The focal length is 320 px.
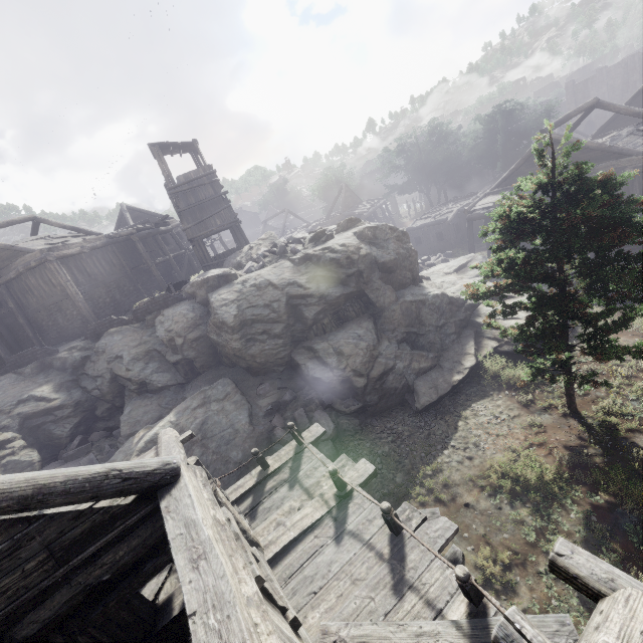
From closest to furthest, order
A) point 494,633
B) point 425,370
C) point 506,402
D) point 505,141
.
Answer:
point 494,633 → point 506,402 → point 425,370 → point 505,141

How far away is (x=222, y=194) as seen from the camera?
72.5ft

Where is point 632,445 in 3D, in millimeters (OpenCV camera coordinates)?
(8372, 3341, 8656)

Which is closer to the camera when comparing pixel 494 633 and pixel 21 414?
pixel 494 633

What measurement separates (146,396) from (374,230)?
1414 centimetres

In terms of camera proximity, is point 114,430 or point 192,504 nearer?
point 192,504

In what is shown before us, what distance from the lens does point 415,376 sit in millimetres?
13141

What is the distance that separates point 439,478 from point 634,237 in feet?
25.3

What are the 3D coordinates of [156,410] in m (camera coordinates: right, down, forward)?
(-7.95, 4.28, 15.46)

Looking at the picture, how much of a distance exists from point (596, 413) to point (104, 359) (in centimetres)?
2177

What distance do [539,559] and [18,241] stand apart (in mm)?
29231

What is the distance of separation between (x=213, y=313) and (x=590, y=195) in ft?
44.6

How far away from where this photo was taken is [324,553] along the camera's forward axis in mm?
6012

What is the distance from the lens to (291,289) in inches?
564

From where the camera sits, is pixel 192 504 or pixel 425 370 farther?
pixel 425 370

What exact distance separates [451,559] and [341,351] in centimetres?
809

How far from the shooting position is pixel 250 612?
3.04m

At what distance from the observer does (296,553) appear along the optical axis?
6.17 meters

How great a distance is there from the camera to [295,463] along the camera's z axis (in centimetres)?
852

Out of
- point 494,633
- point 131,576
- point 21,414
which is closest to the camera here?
point 494,633

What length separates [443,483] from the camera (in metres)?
9.39

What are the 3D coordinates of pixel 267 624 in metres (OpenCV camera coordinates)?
(-0.50, 2.83, 3.00)

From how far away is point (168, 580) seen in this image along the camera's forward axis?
22.2 feet
